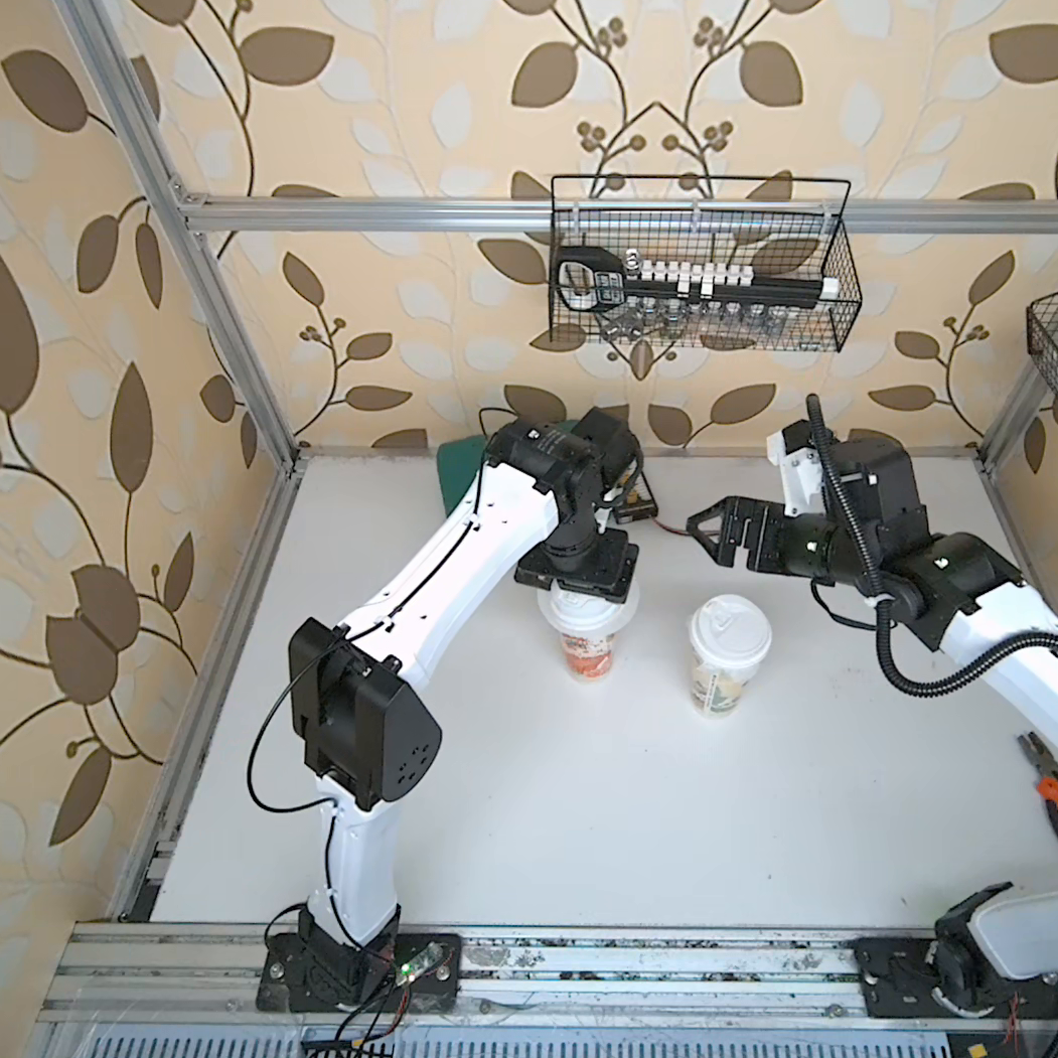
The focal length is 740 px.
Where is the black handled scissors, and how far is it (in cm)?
(600, 260), 81.5 cm
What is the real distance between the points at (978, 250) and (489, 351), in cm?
69.7
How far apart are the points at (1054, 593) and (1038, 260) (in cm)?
48.6
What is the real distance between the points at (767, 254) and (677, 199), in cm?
13.8
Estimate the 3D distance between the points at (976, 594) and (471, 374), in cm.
82.9
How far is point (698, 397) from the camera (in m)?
1.185
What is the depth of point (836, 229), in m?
0.928
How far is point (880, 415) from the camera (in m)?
1.209
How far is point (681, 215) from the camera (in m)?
0.925
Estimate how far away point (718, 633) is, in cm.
81.7
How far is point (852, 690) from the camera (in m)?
0.971
